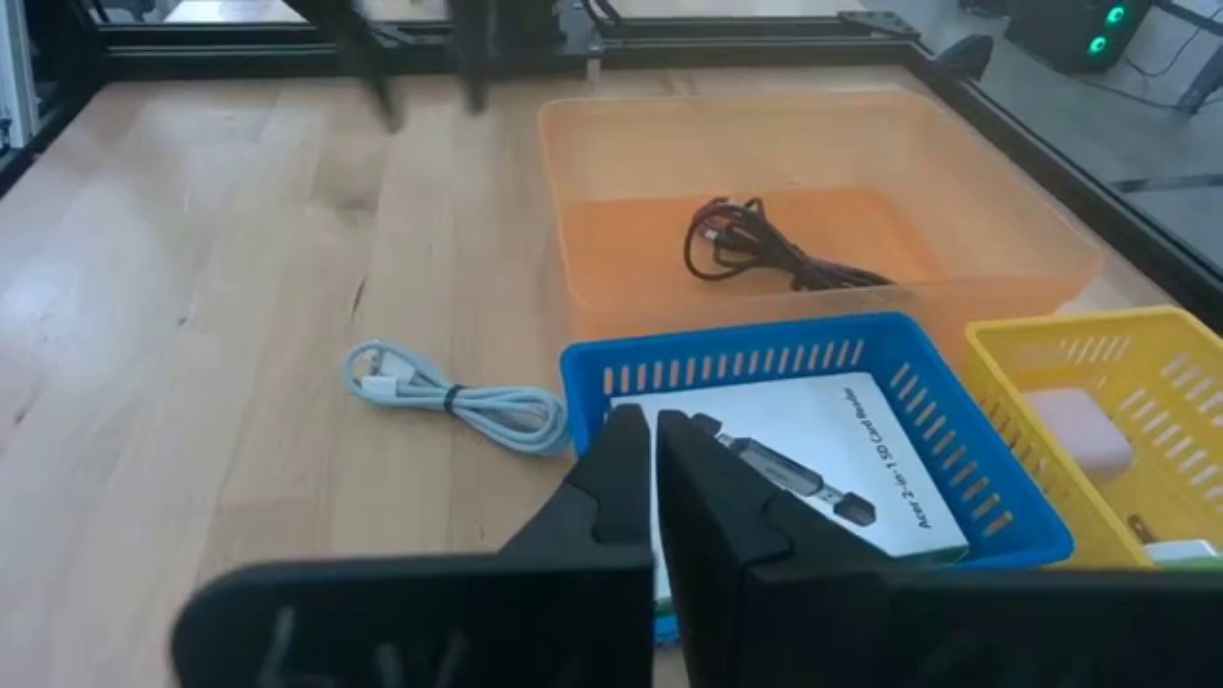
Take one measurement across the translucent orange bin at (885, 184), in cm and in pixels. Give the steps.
Physical size ≈ 28.0 cm
Opposite edges: (557, 226), (1076, 226)
Apparent size = 1076 − 557 = 519 px
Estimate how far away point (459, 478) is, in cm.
26.5
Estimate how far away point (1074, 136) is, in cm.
246.4
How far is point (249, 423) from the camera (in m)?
0.277
